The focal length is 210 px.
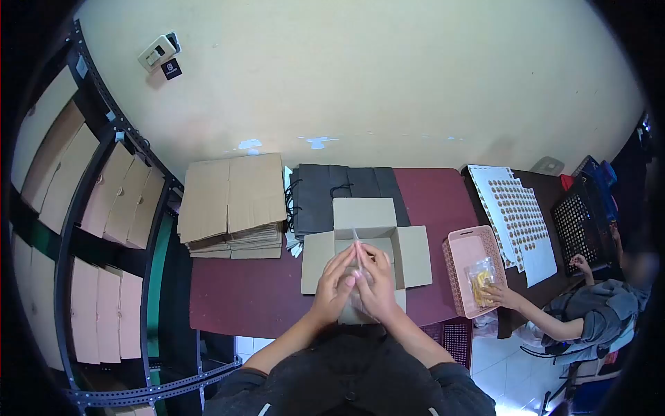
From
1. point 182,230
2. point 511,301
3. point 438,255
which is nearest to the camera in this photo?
point 511,301

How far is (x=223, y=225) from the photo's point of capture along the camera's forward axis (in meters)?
0.610

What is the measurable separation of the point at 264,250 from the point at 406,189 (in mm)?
614

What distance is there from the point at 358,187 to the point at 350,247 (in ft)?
1.508

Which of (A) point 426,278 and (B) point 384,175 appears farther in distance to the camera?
(B) point 384,175

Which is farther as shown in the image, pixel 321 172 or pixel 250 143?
pixel 321 172

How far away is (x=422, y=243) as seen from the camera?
0.632 m

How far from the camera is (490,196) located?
0.798 meters

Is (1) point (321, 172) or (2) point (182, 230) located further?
(1) point (321, 172)

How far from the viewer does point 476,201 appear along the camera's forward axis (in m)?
0.811

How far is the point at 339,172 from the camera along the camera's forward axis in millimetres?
867

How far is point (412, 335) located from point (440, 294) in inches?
15.33

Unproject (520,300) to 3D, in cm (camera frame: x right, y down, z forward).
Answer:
(60.7, 29.3, 45.0)

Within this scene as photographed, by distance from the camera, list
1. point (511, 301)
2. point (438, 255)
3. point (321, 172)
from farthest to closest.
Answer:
point (321, 172) → point (438, 255) → point (511, 301)

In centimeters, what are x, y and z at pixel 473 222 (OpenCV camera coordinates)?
(57.5, 4.7, 75.5)

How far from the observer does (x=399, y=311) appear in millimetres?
358

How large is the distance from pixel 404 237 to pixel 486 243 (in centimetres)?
41.5

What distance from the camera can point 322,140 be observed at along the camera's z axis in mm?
731

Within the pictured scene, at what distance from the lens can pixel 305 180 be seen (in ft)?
2.685

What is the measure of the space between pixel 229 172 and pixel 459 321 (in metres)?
1.552

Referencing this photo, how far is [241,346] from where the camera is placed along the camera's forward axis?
116.8cm

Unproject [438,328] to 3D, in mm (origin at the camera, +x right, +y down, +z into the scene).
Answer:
(700, 802, 1165)

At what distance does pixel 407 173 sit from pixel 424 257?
16.90 inches
